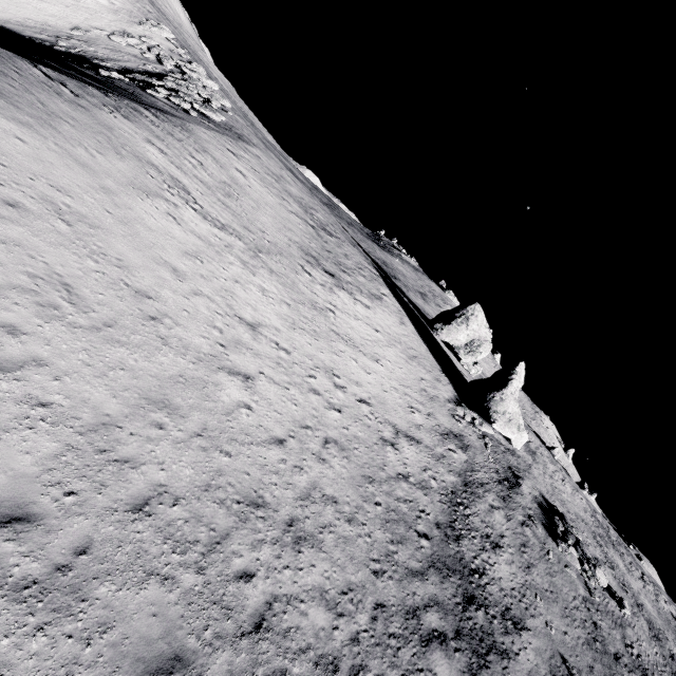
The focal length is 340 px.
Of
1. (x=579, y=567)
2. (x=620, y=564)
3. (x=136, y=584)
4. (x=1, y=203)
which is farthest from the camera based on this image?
(x=620, y=564)

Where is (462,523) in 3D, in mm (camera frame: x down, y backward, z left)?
(9958, -18156, -6667)

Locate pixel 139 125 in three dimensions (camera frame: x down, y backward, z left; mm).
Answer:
(-11187, -17766, 10410)

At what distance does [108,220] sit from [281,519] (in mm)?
11908

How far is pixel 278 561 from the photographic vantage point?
9750 mm

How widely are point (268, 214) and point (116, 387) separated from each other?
60.6 ft

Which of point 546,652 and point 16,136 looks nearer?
point 16,136

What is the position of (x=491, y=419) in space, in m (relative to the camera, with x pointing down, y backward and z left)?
(6.99, -28.84, -13.11)

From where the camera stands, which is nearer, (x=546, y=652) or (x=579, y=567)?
(x=546, y=652)

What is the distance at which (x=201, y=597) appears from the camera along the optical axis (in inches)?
302

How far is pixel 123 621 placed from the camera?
6.35 meters

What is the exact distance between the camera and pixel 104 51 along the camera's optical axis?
117ft

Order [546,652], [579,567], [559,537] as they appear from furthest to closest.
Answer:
1. [559,537]
2. [579,567]
3. [546,652]

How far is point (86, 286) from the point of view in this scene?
9.96 metres

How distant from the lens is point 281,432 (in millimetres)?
13086

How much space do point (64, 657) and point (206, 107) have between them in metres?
34.6

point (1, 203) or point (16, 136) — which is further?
point (16, 136)

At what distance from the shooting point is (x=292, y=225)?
2711 cm

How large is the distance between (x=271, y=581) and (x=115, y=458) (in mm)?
5275

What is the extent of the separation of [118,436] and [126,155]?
42.7 feet

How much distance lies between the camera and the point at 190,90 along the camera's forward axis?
103ft

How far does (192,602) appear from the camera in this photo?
7.46 m

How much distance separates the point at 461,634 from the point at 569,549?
15401 millimetres
